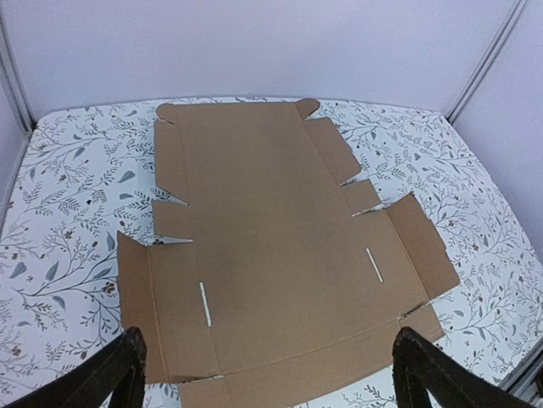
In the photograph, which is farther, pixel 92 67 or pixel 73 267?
pixel 92 67

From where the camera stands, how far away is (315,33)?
519 millimetres

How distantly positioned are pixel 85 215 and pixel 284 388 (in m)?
0.360

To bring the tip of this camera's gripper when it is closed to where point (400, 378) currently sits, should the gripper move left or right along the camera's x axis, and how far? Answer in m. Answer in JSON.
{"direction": "right", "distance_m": 0.044}

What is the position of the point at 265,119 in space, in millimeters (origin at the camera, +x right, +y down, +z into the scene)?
(-6, -162, 572)

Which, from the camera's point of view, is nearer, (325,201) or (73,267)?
(73,267)

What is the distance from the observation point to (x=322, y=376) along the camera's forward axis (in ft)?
1.003

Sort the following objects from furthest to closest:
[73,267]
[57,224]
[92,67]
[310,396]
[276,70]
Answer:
1. [276,70]
2. [92,67]
3. [57,224]
4. [73,267]
5. [310,396]

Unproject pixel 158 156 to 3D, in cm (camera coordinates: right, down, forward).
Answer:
(-17.0, -6.5, 41.9)

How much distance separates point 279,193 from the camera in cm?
46.5

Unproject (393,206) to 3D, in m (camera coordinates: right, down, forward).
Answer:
(0.217, 0.013, 0.475)

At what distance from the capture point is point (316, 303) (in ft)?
1.194

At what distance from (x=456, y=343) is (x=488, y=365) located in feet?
0.289

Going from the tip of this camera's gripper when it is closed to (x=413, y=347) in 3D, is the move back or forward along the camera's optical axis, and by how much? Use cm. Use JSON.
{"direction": "back", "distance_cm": 1.8}

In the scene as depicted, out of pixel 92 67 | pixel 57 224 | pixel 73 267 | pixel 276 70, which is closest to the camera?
pixel 73 267

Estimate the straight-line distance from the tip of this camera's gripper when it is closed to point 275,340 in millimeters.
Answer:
262

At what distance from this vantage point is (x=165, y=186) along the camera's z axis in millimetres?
397

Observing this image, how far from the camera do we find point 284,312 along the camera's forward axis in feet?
1.147

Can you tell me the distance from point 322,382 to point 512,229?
61.9 centimetres

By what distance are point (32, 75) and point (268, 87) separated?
1.668 feet

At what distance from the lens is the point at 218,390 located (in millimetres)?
275

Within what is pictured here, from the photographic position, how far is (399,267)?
421 millimetres

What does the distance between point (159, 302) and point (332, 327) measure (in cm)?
22.3

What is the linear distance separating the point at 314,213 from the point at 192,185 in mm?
197

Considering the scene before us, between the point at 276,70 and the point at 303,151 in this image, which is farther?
the point at 276,70

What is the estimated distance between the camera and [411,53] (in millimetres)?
598

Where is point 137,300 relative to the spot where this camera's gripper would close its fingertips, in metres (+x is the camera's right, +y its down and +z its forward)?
(-0.148, 0.061, 0.198)
